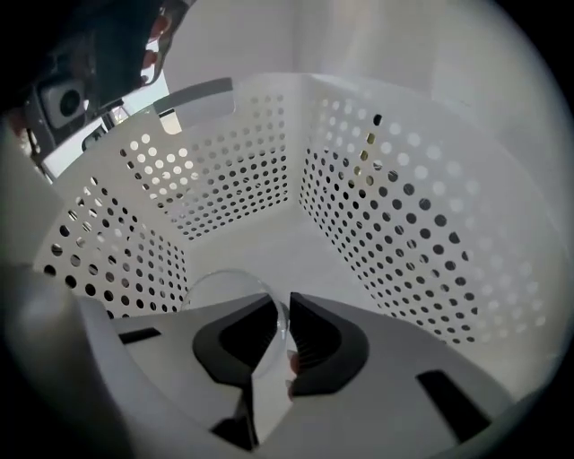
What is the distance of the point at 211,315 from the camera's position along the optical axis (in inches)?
2.57

